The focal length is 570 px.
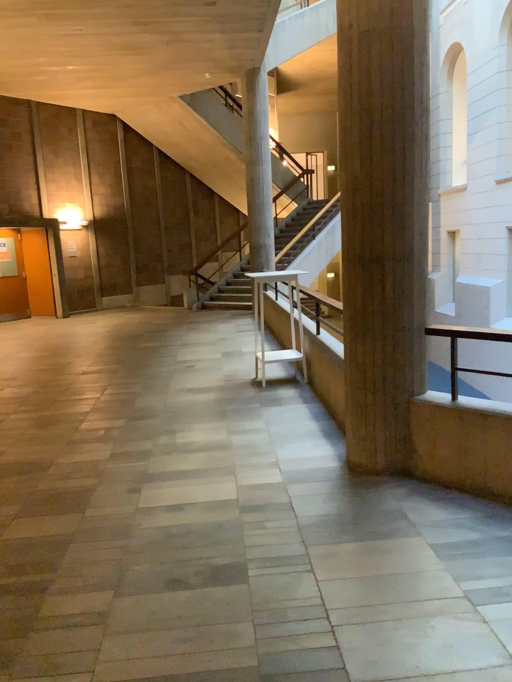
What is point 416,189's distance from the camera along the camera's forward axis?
334 cm

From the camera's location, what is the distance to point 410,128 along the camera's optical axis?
3.26 metres

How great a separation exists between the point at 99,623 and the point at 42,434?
2.65 metres

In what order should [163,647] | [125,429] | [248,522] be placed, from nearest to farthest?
[163,647] < [248,522] < [125,429]

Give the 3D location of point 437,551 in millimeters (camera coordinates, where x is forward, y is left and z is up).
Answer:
(2719, -873, -1044)

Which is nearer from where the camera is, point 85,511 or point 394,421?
point 85,511

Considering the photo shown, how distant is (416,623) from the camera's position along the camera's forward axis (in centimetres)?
223

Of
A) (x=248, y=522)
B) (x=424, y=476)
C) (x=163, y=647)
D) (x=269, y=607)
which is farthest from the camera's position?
(x=424, y=476)

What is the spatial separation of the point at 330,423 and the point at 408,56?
8.93 ft

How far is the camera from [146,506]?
3.33 meters

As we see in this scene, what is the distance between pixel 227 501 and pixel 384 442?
1.05 m

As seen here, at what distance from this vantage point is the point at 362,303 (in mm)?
3564

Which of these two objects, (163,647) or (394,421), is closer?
(163,647)

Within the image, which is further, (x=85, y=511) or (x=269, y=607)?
(x=85, y=511)

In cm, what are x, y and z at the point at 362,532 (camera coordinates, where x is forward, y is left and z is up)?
(293, -56, -103)

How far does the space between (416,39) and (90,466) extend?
11.1 feet

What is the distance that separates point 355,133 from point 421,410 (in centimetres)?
173

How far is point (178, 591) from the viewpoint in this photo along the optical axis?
98.2 inches

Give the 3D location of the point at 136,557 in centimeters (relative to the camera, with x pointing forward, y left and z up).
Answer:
(279, 58, -110)

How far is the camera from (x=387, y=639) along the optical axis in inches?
84.5

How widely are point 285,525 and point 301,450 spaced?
1103 millimetres

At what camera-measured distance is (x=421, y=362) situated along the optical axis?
362cm

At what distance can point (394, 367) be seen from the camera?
3.50 meters
